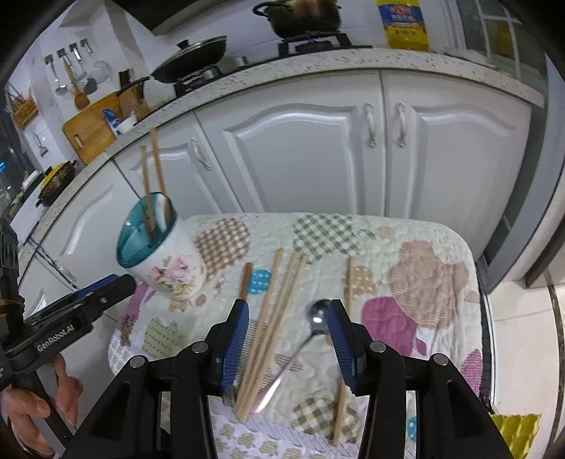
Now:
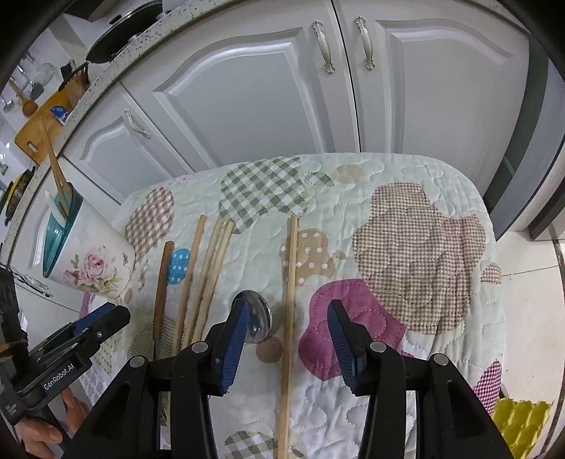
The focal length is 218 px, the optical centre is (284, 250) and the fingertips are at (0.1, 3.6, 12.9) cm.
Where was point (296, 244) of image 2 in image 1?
[352, 274]
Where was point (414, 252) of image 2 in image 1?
[423, 283]
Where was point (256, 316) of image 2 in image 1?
[325, 318]
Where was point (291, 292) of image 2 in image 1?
[350, 303]
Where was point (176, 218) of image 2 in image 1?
[253, 246]
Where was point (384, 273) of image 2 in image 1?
[405, 294]
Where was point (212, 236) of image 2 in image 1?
[290, 264]
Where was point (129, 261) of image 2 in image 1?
[203, 272]
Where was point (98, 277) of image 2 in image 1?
[179, 279]
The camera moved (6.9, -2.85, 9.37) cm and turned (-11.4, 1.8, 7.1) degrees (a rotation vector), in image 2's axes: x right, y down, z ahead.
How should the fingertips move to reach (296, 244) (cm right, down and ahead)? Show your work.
Match in image 1: (352, 274)
Lens distortion: too large to triangulate
Estimated depth ≈ 18.0 cm
Right of the camera = (x - centre x) * depth / focal length = (296 - 284) * 18.0 / 218 = 1.0 cm
Down from the camera = (y - centre y) * depth / focal length = (244 - 250) * 18.0 / 218 = -0.5 cm
Offset = (right, down, depth) - fingertips = (1.0, -0.5, 18.0) - (0.1, 3.6, 12.9) = (0.9, -4.1, 5.1) cm
Would the fingertips close on that exact spot? no
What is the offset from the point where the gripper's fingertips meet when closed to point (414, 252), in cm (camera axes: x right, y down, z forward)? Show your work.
Match in image 1: (423, 283)
Lens distortion: too large to triangulate
Estimated depth ≈ 14.5 cm
Right of the camera ≈ 9.9 cm
Down from the camera ≈ 0.2 cm
Offset = (right, down, depth) - fingertips = (9.9, 0.2, 14.5) - (0.1, 3.6, 12.9) = (9.8, -3.4, 1.6) cm
Would the fingertips close on that exact spot? no
